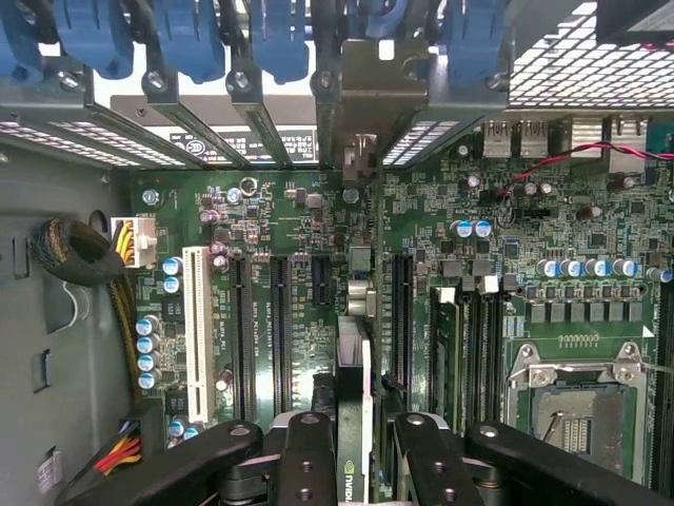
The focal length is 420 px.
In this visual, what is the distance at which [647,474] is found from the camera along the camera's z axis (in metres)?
0.225

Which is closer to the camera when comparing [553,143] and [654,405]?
[553,143]

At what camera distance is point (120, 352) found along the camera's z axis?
0.208 m

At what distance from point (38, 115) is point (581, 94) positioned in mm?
179

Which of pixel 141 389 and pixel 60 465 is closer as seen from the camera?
pixel 60 465

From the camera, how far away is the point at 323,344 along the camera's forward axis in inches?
8.49

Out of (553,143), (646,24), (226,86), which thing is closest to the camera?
(646,24)

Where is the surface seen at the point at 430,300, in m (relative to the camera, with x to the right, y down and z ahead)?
(0.049, 0.022, 0.215)

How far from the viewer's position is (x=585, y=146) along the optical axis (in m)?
0.179

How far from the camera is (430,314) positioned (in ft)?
0.708

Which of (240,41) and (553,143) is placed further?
(553,143)

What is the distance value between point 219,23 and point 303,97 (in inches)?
1.02

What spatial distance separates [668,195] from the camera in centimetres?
21.6

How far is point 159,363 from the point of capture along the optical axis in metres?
0.211

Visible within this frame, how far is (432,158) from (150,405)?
190 mm

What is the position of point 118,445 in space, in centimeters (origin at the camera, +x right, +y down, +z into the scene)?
(-9.7, 8.4, 18.3)

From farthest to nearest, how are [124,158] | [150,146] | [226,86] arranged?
[124,158] → [150,146] → [226,86]

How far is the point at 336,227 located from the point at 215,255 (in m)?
0.063

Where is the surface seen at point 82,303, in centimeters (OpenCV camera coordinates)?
(-10.9, 1.9, 17.6)

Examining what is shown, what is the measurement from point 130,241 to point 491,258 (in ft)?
0.577

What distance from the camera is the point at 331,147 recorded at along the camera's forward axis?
0.537 feet

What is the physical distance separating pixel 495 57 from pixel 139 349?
199 mm

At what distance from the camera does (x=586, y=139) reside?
18.5 centimetres
